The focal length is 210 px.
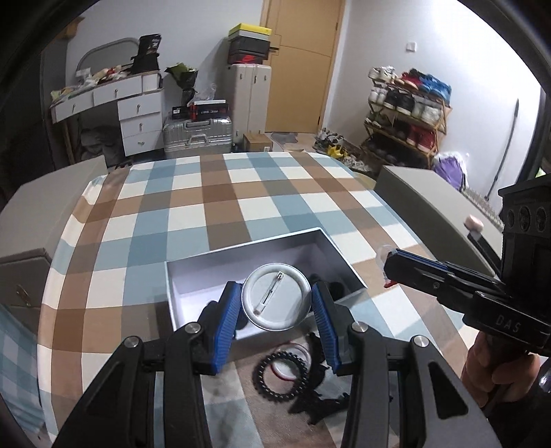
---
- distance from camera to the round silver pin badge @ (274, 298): 12.4 cm.
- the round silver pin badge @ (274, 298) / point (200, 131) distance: 139.2 cm.
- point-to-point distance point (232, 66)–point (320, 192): 147.4 cm.
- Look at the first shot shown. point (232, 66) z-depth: 120.7 cm.
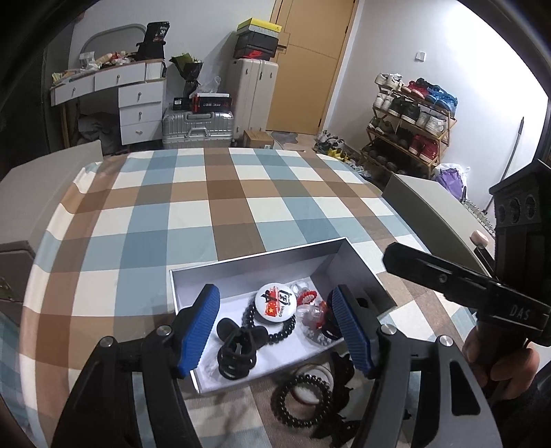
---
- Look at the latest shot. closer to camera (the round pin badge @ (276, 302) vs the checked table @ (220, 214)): The round pin badge.
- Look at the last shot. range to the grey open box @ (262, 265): 19.6 cm.
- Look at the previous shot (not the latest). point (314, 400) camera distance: 15.6 cm.
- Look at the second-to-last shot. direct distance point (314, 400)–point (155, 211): 37.0 cm.
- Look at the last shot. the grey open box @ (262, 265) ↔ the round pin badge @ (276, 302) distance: 4.2 cm.
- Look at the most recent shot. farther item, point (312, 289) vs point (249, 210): Point (249, 210).
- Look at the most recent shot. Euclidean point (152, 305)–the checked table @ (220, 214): 16.9 cm.
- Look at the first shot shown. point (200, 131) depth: 120.8 cm.
